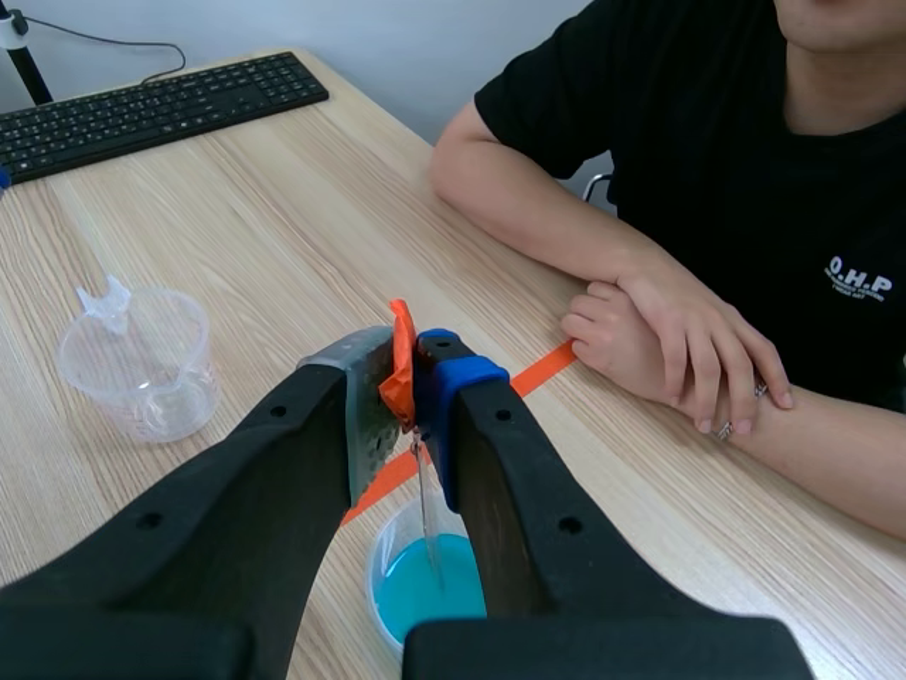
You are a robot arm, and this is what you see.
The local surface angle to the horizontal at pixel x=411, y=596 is 14°.
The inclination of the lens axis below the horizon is 51°.
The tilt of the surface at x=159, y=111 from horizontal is 4°.
